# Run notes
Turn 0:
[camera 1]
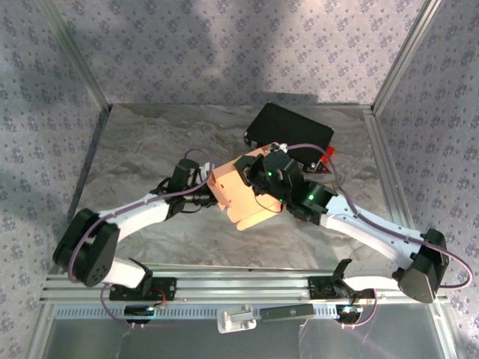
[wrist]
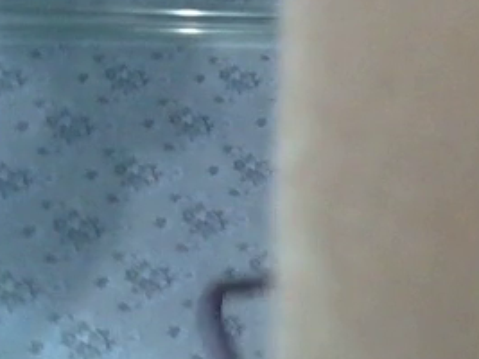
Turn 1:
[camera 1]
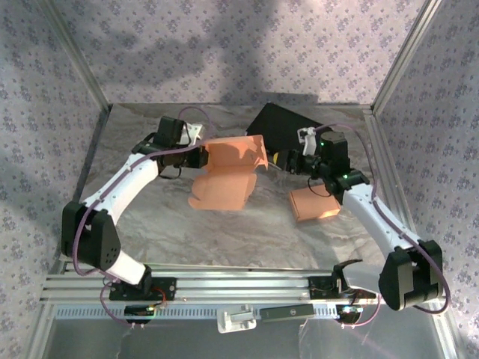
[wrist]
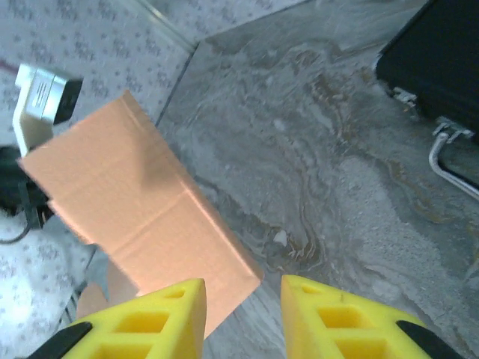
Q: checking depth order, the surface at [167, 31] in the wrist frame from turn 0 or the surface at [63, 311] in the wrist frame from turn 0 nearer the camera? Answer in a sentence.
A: The surface at [63, 311] in the wrist frame from turn 0 is closest.
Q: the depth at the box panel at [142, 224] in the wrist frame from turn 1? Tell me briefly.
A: Roughly 113 mm.
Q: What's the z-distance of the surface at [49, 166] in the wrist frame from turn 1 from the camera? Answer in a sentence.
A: I'd say 101 mm.
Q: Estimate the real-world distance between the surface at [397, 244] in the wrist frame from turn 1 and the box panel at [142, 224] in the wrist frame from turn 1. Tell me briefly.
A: Roughly 250 mm in a straight line.
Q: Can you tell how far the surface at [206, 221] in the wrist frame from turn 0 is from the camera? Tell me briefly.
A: 757 mm.
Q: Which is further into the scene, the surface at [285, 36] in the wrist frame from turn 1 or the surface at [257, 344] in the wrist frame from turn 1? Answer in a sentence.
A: It would be the surface at [285, 36] in the wrist frame from turn 1.
